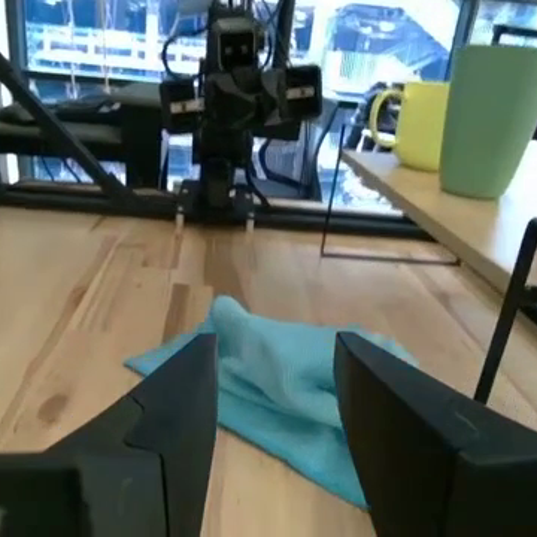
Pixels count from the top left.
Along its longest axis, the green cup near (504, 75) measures 12.5 centimeters.
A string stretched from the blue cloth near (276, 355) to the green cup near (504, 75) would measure 28.6 centimeters.
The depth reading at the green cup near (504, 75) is 37.8 centimeters.
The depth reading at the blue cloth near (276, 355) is 33.1 centimeters.
